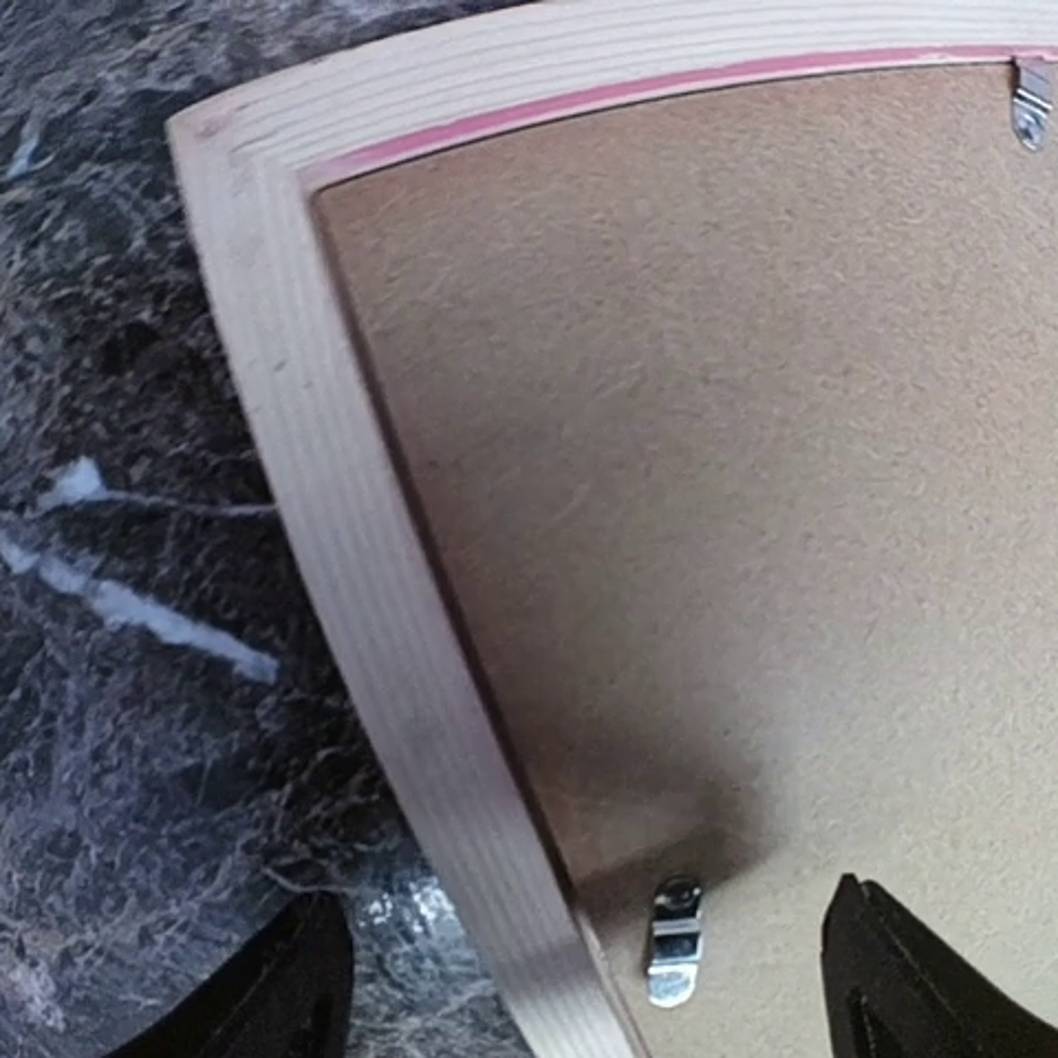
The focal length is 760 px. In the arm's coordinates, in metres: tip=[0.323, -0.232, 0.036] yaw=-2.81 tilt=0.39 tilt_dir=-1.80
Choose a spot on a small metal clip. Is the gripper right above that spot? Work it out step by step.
Small metal clip: pixel (675, 926)
Where the gripper would land: (580, 911)
Offset right in the picture ≈ 0.016 m
Offset up in the picture ≈ -0.009 m
Picture right, in the arm's axes = (cos(yaw), sin(yaw)) = (cos(-2.81), sin(-2.81)) = (-0.946, -0.326)
Picture up, in the arm's axes = (-sin(yaw), cos(yaw)) = (0.326, -0.946)
Move = offset right × picture right + offset up × picture up = 0.016 × (-0.946, -0.326) + (-0.009) × (0.326, -0.946) = (-0.018, 0.003) m
New position = tip + move = (0.323, -0.232) + (-0.018, 0.003) = (0.305, -0.229) m
Distance to move = √((-0.018)² + 0.003²) = 0.018 m
Lined up (within 0.02 m)? 0.018 < 0.02, so yes
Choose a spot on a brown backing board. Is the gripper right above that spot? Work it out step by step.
Brown backing board: pixel (847, 430)
Where the gripper would land: (580, 911)
Offset right in the picture ≈ 0.042 m
Offset up in the picture ≈ 0.067 m
Picture right, in the arm's axes = (cos(yaw), sin(yaw)) = (cos(-2.81), sin(-2.81)) = (-0.946, -0.326)
Picture up, in the arm's axes = (-sin(yaw), cos(yaw)) = (0.326, -0.946)
Move = offset right × picture right + offset up × picture up = 0.042 × (-0.946, -0.326) + 0.067 × (0.326, -0.946) = (-0.018, -0.077) m
New position = tip + move = (0.323, -0.232) + (-0.018, -0.077) = (0.305, -0.309) m
Distance to move = √((-0.018)² + (-0.077)²) = 0.079 m
Lined up (within 0.02 m)? 0.079 ≥ 0.02, so no
